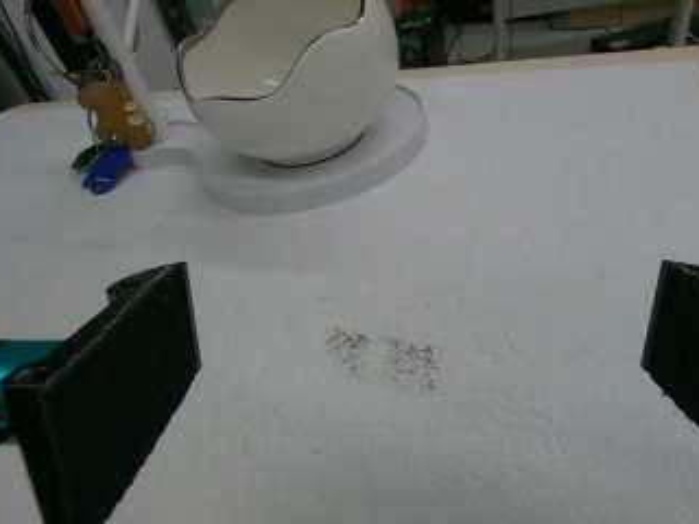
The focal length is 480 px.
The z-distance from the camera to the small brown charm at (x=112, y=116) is 37 centimeters.
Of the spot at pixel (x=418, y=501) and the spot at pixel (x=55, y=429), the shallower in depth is the spot at pixel (x=55, y=429).
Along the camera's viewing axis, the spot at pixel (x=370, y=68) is 26 centimeters out.
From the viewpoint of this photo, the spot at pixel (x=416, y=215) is 26 centimeters away.
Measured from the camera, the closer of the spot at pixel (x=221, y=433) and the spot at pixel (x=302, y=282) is the spot at pixel (x=221, y=433).
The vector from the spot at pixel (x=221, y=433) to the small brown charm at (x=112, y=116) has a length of 29 centimeters.
